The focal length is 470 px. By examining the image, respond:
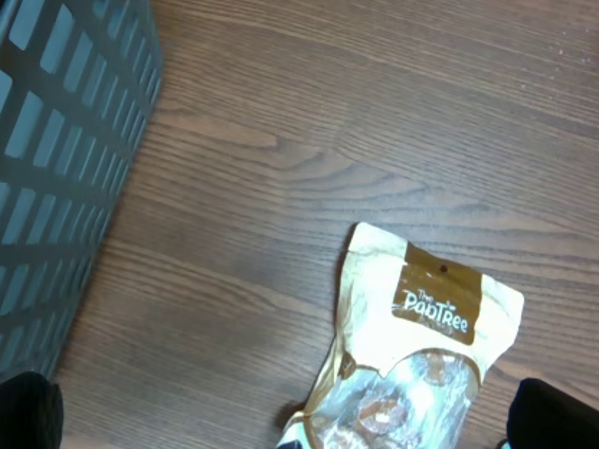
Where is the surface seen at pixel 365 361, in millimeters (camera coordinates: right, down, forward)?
(50, 106, 361)

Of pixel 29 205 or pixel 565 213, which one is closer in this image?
pixel 29 205

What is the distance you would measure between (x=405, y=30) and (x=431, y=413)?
0.315 metres

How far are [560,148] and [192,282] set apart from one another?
0.333 m

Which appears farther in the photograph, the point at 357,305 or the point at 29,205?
the point at 357,305

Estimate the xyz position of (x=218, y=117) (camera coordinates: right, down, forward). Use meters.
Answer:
(-0.069, -0.090, 0.395)

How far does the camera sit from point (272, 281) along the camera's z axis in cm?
38.8

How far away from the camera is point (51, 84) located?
0.197m

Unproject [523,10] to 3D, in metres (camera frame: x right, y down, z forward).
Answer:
(0.194, -0.185, 0.417)

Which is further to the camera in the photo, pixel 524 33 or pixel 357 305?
pixel 524 33

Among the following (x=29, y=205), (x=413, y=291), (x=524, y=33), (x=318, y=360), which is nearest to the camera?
(x=29, y=205)

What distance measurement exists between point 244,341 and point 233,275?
55mm

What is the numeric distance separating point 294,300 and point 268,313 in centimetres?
2.4

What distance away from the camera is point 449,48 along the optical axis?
1.348ft

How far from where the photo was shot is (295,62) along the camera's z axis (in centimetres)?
40.2

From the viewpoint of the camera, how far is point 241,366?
38.2 centimetres

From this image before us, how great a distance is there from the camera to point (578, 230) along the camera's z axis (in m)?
0.406

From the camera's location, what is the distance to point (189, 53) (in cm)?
39.7

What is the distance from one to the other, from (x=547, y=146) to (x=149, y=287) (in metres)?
0.358

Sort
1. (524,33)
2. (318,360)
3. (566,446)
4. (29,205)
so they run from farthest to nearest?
(524,33) → (318,360) → (29,205) → (566,446)

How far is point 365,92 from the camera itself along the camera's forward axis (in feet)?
1.324

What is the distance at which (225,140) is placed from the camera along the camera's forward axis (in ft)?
1.291

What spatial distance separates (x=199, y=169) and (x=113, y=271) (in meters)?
0.111
